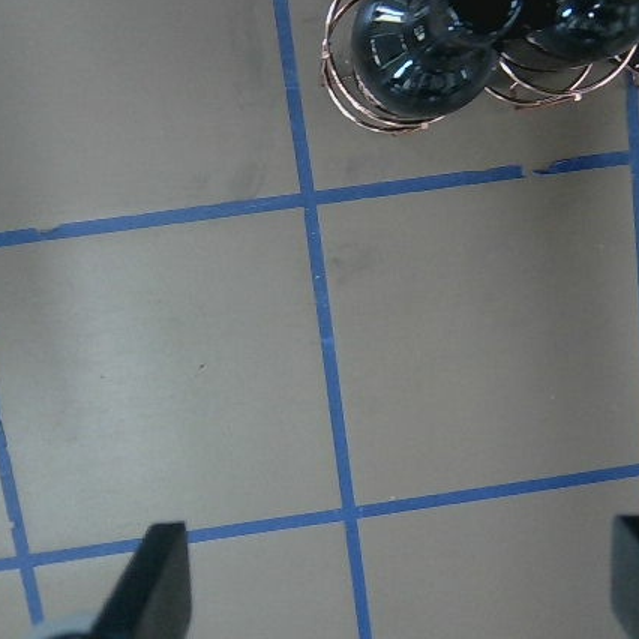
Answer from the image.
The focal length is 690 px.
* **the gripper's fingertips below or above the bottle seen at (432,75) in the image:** below
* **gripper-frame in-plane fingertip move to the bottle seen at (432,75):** 29 mm to the right, then 138 mm up
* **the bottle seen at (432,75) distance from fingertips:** 225 mm
